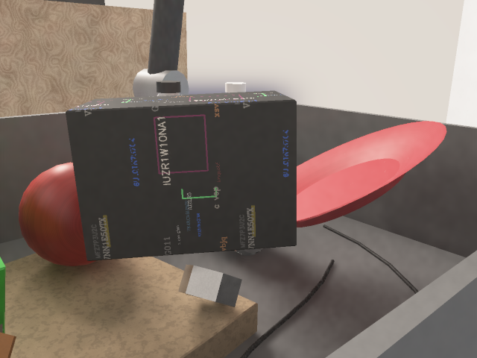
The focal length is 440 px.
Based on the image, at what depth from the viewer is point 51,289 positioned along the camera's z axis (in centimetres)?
29.6

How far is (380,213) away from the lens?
457 mm

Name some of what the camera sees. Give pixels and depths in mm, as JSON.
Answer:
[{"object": "box", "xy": [185, 173], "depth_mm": 227}]

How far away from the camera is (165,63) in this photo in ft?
2.448

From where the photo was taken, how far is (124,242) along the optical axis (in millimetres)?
235

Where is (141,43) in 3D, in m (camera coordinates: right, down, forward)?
(-0.217, -0.301, 0.976)

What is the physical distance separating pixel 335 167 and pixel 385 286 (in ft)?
0.352

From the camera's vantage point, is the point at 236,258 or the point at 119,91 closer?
the point at 236,258

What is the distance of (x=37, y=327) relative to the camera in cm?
25.5

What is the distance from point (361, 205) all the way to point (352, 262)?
12.0 centimetres

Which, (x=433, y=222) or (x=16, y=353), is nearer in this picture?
(x=16, y=353)

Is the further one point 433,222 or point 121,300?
point 433,222

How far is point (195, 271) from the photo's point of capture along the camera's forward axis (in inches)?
10.15

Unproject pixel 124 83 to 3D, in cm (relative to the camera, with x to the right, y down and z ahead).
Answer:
(-25.1, -21.1, 96.6)

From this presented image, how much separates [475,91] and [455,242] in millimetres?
5265

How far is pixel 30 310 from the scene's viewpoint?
27.1cm

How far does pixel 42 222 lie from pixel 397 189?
32.4 centimetres

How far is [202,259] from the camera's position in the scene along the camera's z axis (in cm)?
38.7
